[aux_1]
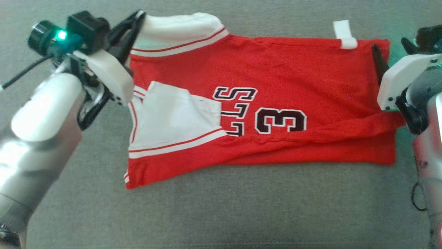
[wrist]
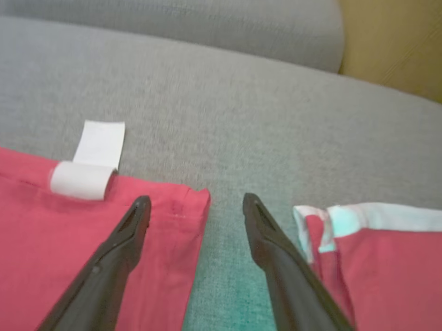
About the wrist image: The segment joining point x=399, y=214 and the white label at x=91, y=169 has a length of 6 inches.
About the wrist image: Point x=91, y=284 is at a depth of 2 inches.
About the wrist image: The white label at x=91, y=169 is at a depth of 4 inches.
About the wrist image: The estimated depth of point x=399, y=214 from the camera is 5 inches.
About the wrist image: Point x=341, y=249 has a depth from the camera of 4 inches.
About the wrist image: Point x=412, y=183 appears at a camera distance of 7 inches.
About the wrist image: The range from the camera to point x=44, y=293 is 3 inches.
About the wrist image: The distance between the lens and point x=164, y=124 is 6 inches.
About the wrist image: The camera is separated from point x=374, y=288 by 4 inches.
